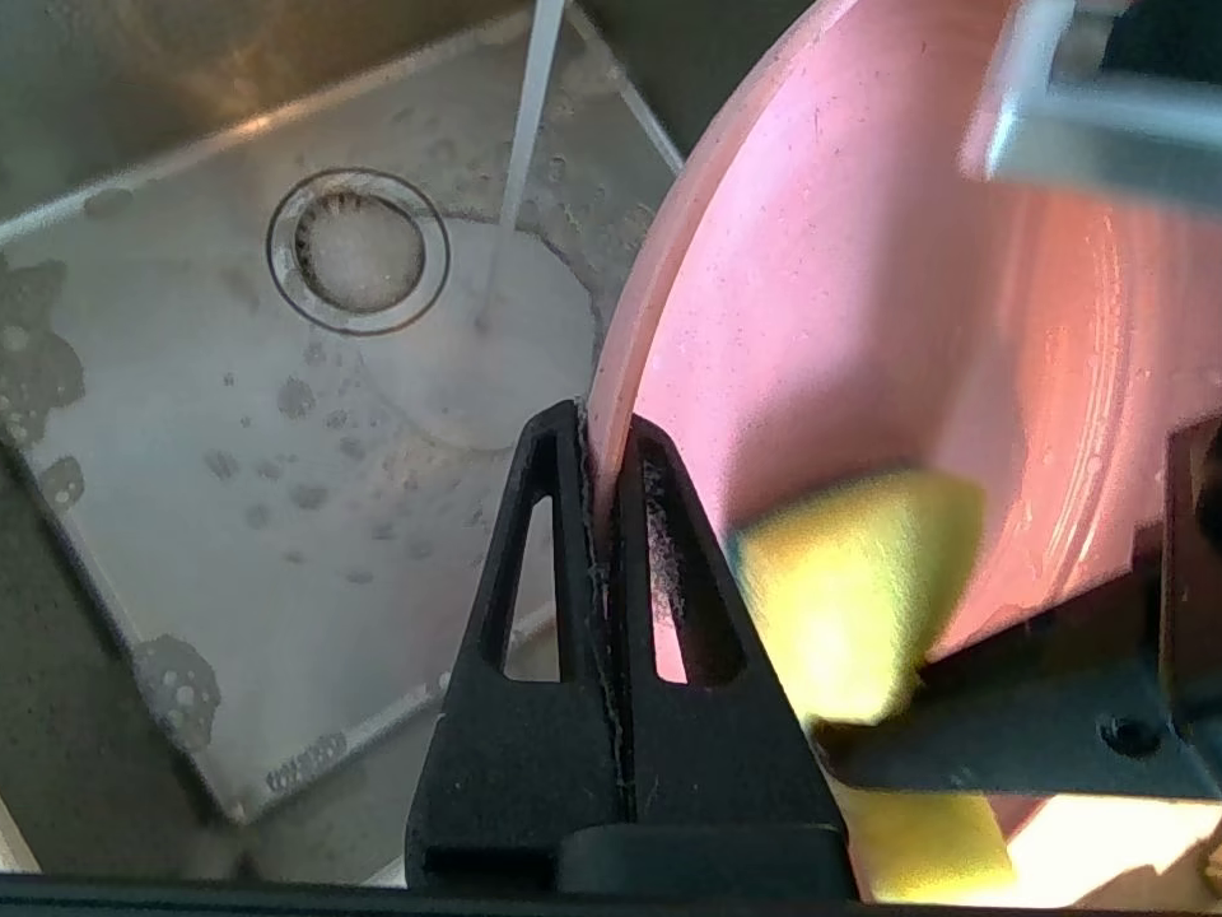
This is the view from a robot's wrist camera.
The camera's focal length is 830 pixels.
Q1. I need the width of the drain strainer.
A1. 12cm

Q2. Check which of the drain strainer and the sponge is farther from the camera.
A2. the drain strainer

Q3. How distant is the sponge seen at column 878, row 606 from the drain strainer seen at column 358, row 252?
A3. 44cm

